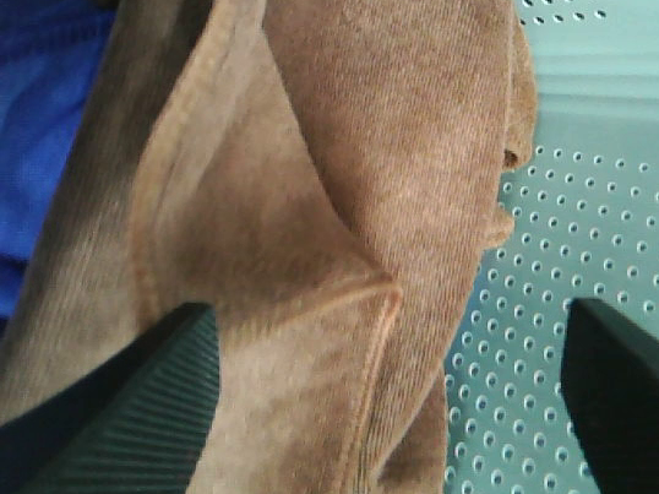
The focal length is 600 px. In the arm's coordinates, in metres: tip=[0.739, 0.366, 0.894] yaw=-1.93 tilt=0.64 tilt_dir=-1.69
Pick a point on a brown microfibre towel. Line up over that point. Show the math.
Brown microfibre towel: at (331, 163)
Going straight down, the gripper lands at: (302, 286)
Error right in the picture: about 0.044 m
Error up in the picture: about 0.017 m
Picture right, in the arm's axes = (cos(yaw), sin(yaw)) = (cos(-1.93), sin(-1.93)) = (-0.352, -0.936)
Picture up, in the arm's axes = (-sin(yaw), cos(yaw)) = (0.936, -0.352)
Move = error right * picture right + error up * picture up = 0.044 * (-0.352, -0.936) + 0.017 * (0.936, -0.352) = (0.000, -0.047) m
New position = tip + move = (0.739, 0.366) + (0.000, -0.047) = (0.739, 0.319) m
Distance to move = sqrt(0.000^2 + (-0.047)^2) = 0.047 m
Lined up before the move (within 0.02 m)? 0.047 >= 0.02, so no
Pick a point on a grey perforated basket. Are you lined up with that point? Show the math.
Grey perforated basket: at (614, 224)
Going straight down, the gripper lands at: (302, 286)
Error right in the picture: about 0.148 m
Error up in the picture: about -0.011 m, after correcting for the viewing angle (in raw pixels, the point is above the landing spot)
Picture right, in the arm's axes = (cos(yaw), sin(yaw)) = (cos(-1.93), sin(-1.93)) = (-0.352, -0.936)
Picture up, in the arm's axes = (-sin(yaw), cos(yaw)) = (0.936, -0.352)
Move = error right * picture right + error up * picture up = 0.148 * (-0.352, -0.936) + (-0.011) * (0.936, -0.352) = (-0.062, -0.135) m
New position = tip + move = (0.739, 0.366) + (-0.062, -0.135) = (0.677, 0.231) m
Distance to move = sqrt((-0.062)^2 + (-0.135)^2) = 0.149 m
Lined up (within 0.02 m)? 0.149 >= 0.02, so no
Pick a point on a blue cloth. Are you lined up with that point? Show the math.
Blue cloth: at (44, 113)
Going straight down, the gripper lands at: (302, 286)
Error right in the picture: about -0.045 m
Error up in the picture: about 0.040 m
Picture right, in the arm's axes = (cos(yaw), sin(yaw)) = (cos(-1.93), sin(-1.93)) = (-0.352, -0.936)
Picture up, in the arm's axes = (-sin(yaw), cos(yaw)) = (0.936, -0.352)
Move = error right * picture right + error up * picture up = -0.045 * (-0.352, -0.936) + 0.040 * (0.936, -0.352) = (0.053, 0.028) m
New position = tip + move = (0.739, 0.366) + (0.053, 0.028) = (0.792, 0.394) m
Distance to move = sqrt(0.053^2 + 0.028^2) = 0.060 m
Lined up (within 0.02 m)? 0.060 >= 0.02, so no
